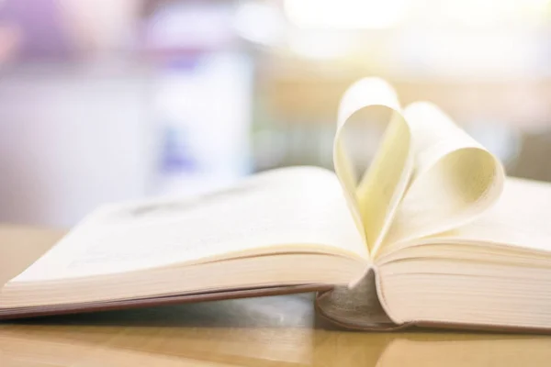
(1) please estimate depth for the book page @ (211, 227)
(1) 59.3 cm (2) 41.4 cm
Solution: (2) 41.4 cm
